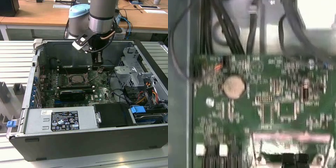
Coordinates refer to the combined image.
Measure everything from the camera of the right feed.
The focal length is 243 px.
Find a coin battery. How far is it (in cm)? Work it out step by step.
Position in the image: (233, 86)
Opposite edges: (224, 79), (243, 93)
Apparent span = sqrt((243 - 224)^2 + (93 - 79)^2) = 24 px
Actual span: about 2.2 cm
Distance = focal length * actual span / apparent span = 243 * 2.2 / 24 = 22.3 cm
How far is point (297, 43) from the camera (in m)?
0.237
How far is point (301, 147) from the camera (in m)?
0.219
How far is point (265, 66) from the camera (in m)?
0.226
